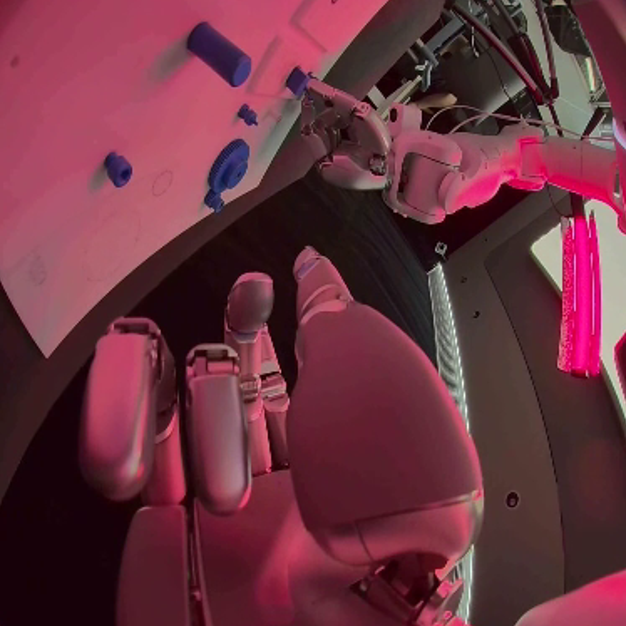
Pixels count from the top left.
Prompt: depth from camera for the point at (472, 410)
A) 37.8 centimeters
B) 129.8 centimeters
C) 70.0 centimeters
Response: B)

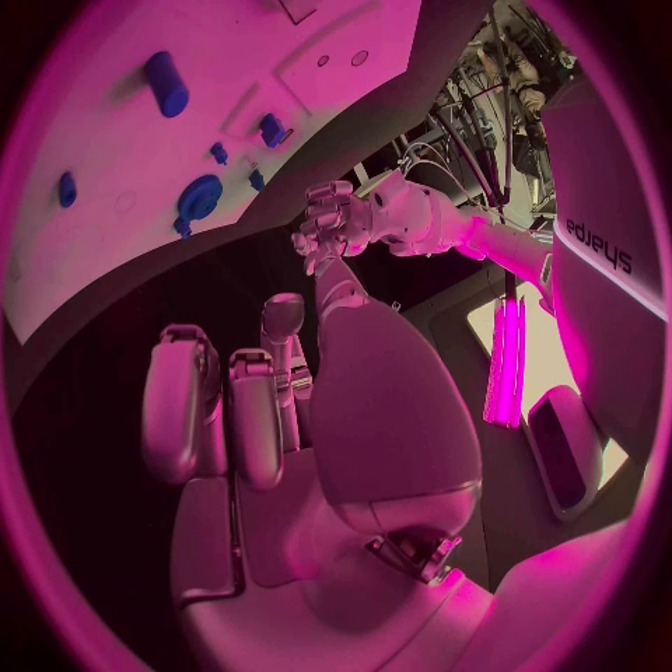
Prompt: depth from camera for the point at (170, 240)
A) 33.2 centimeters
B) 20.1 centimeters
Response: B)

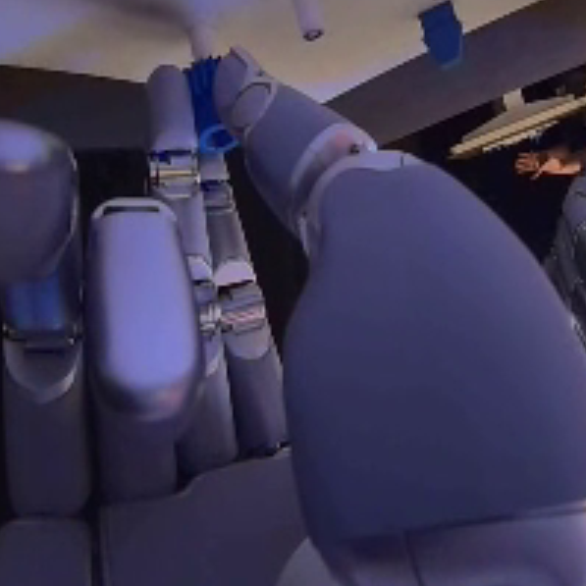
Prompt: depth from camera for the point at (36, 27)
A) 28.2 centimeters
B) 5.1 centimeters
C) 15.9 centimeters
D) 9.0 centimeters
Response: D)

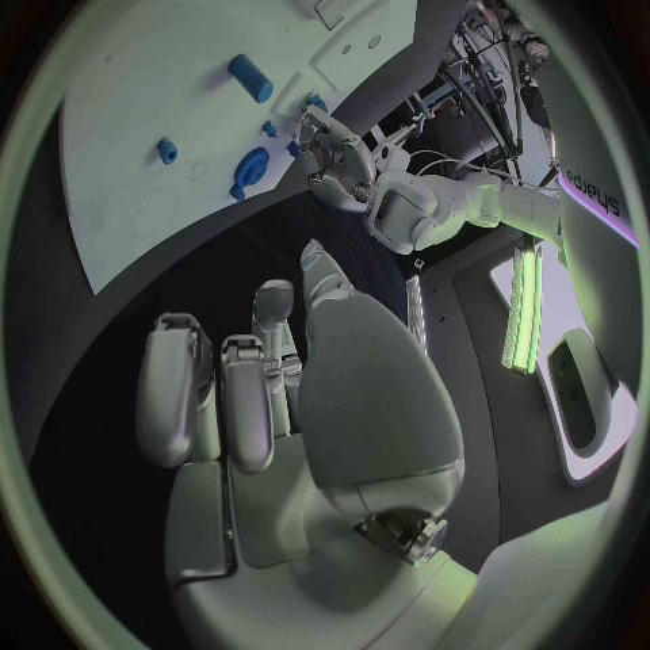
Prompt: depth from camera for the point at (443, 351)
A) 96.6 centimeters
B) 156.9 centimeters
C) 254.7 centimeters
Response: B)

